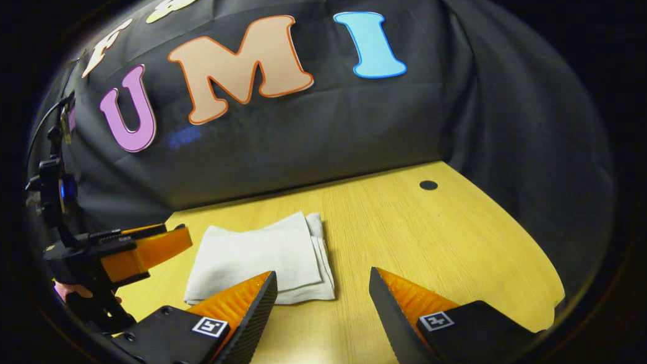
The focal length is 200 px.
How far off is the spot at (415,77) from whoever took this picture?
Answer: 47.5 cm
Along the viewing direction, how far away is the spot at (255,100)?
Answer: 47.2 cm
Compute the depth of the spot at (354,84) in camera coordinates.
Answer: 48.0 cm
Depth reading at the spot at (310,246)?
Answer: 34.9 cm
Estimate depth: the spot at (467,190).
Answer: 46.2 cm
Estimate how far from the lens the spot at (441,80) is.
Answer: 48.0 cm
Measure the straight-line distance from the spot at (255,100) to the spot at (209,253).
Answer: 45.0 cm
What depth would a depth sensor at the camera report for the spot at (209,253)?
Answer: 37.1 cm
